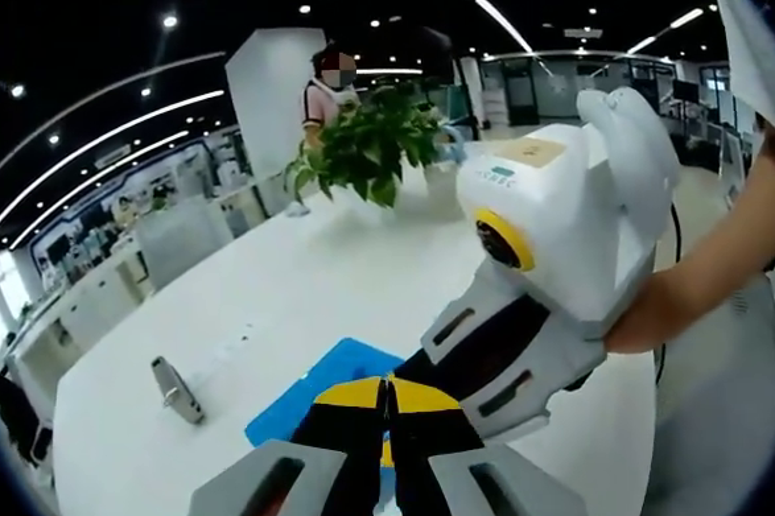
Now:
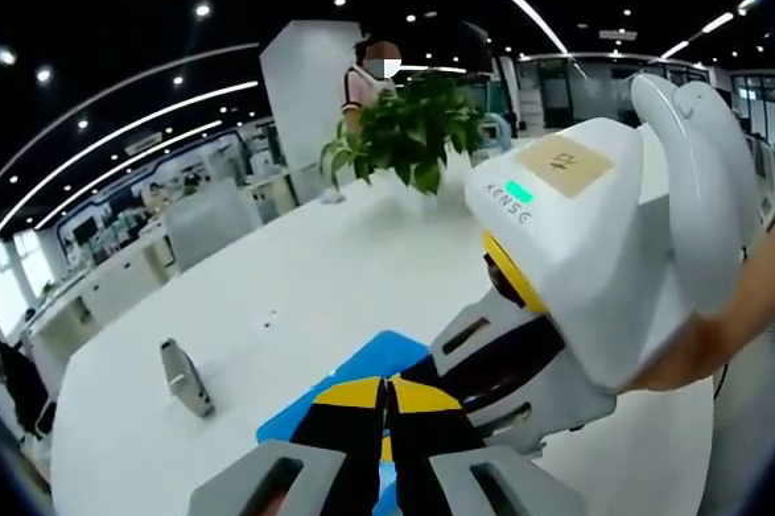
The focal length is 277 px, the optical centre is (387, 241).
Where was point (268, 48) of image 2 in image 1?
[234, 57]
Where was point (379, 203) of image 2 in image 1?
[341, 216]
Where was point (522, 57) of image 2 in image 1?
[486, 57]
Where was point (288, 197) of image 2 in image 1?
[256, 207]
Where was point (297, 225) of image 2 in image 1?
[267, 237]
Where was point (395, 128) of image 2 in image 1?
[352, 148]
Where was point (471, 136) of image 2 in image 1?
[425, 150]
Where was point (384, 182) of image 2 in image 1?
[344, 197]
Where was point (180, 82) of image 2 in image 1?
[148, 93]
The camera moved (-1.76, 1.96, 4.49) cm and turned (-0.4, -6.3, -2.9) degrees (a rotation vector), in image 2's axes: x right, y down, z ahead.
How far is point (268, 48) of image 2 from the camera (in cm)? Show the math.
In image 1: (234, 57)
Lens distortion: too large to triangulate
Depth ~ 300.1 cm
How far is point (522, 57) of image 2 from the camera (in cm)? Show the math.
In image 1: (486, 57)
Lens distortion: too large to triangulate
Depth ~ 402.7 cm
